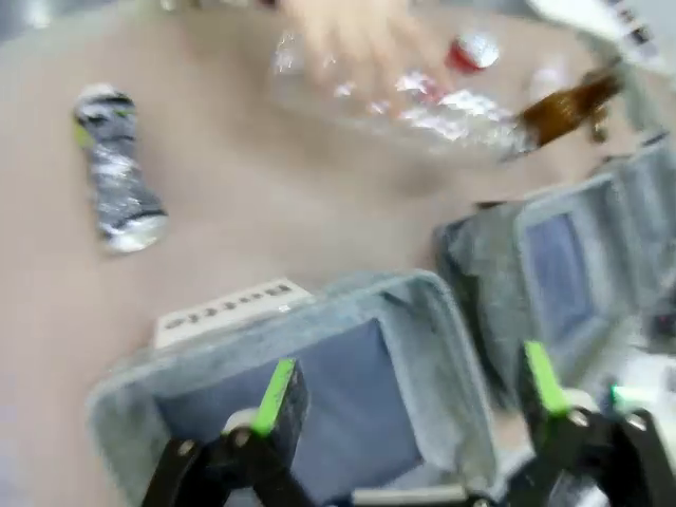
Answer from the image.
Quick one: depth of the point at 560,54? Around 659mm.
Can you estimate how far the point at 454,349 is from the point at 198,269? Around 229mm.
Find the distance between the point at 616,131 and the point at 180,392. Around 961mm.
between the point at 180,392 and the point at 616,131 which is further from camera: The point at 616,131.
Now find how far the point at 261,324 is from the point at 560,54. Around 843mm.
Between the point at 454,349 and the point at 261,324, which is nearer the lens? The point at 261,324.
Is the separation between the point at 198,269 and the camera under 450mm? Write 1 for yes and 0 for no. 1
